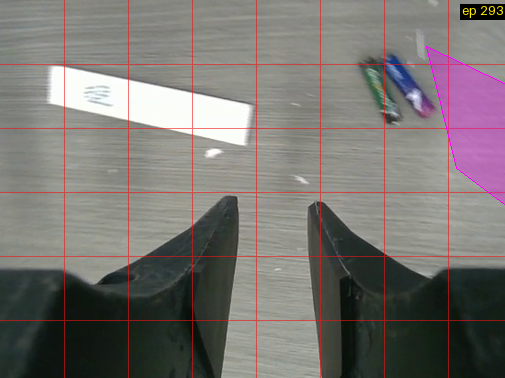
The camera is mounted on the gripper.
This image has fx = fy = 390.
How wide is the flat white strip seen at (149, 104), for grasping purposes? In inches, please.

1.1 inches

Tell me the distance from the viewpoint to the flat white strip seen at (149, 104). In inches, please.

11.0 inches

